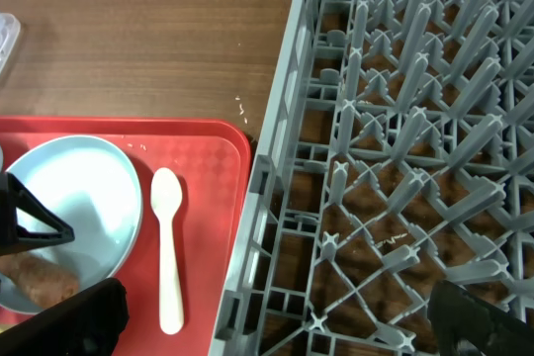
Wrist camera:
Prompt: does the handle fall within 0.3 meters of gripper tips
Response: yes

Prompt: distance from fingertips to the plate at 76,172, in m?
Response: The gap is 0.352 meters.

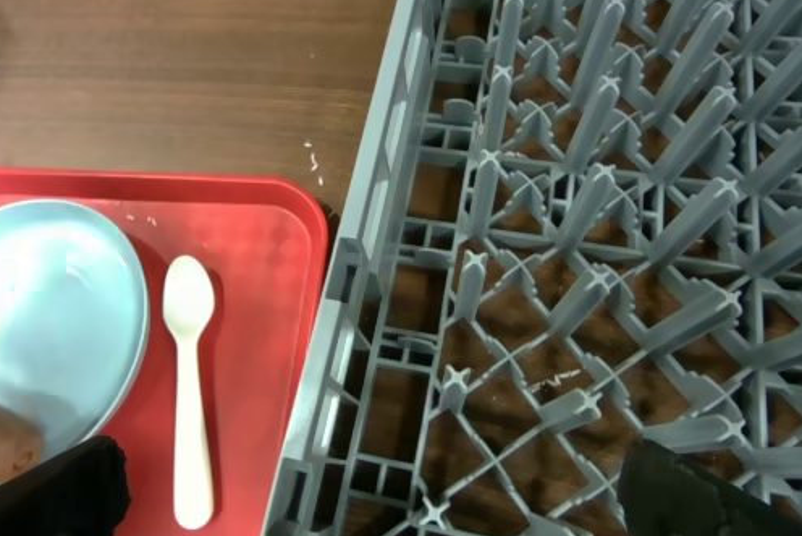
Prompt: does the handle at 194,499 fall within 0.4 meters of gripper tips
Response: yes

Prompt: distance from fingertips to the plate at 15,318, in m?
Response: The gap is 0.347 meters.

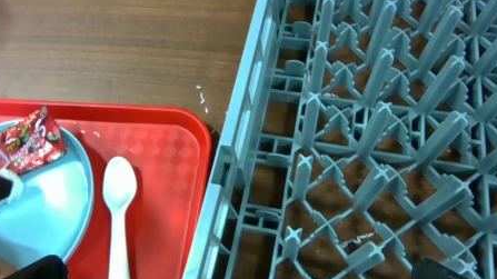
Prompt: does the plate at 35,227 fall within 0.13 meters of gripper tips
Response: no

